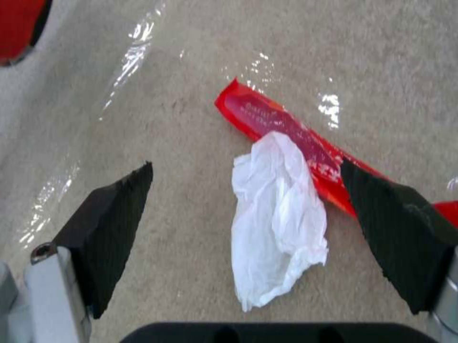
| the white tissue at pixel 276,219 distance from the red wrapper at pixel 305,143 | 58 mm |
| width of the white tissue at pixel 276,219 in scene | 77 mm |
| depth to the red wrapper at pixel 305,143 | 208 mm |
